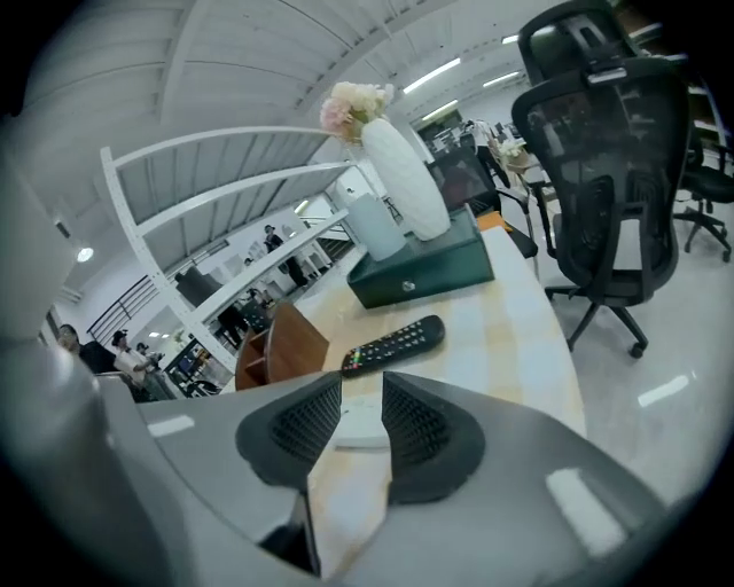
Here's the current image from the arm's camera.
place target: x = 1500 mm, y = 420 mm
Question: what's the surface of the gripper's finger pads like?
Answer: They have a textured, grid-like pattern of small bumps.

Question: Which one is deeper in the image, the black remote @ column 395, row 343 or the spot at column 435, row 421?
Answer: The black remote @ column 395, row 343

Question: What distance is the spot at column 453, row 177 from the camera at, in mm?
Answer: Roughly 934 millimetres

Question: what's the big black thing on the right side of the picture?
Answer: an office chair

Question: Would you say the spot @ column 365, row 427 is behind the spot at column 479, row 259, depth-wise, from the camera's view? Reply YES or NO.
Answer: NO

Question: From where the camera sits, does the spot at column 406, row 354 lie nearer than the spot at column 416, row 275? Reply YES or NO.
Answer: YES

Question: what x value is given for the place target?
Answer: 1500 mm

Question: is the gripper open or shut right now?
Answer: It's open, with a gap between the two fingers.

